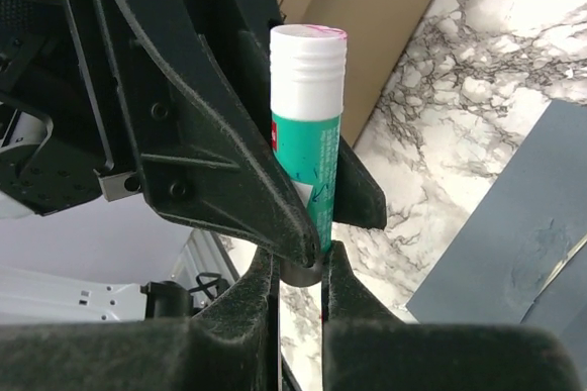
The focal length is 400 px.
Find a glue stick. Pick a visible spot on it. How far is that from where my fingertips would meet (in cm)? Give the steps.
Where the fingertips would meet: at (310, 249), depth ≈ 14.9 cm
Glue stick: at (306, 53), depth ≈ 9.3 cm
Ahead = object depth − fingertip depth = 9.3 − 14.9 = -5.6 cm
Right of the fingertips ≈ 0.1 cm
Down from the fingertips ≈ -5.4 cm
Total distance = √(ahead² + right² + down²) = √((-5.6)² + 0.1² + (-5.4)²) = 7.8 cm
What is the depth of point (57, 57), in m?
0.201
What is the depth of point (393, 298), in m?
0.383
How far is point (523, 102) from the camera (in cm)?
34.4
